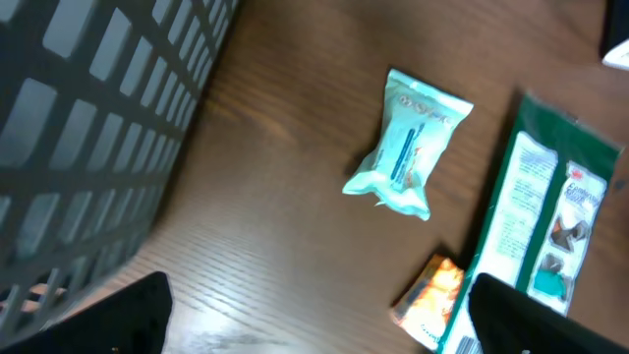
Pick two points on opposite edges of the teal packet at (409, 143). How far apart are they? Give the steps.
Real size ≈ 12.6 cm
Opposite edges: (385, 205), (432, 87)
Size in the image = √((432 - 385)² + (205 - 87)²) = 127 px
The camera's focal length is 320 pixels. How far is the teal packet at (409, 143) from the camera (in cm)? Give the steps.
Depth = focal length × real size / size in the image = 320 × 12.6 / 127 = 31.7 cm
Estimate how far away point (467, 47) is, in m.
0.329
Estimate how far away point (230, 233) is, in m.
0.301
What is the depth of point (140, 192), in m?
0.205
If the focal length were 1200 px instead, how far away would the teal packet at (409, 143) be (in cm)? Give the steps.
Depth = focal length × real size / size in the image = 1200 × 12.6 / 127 = 119.1 cm
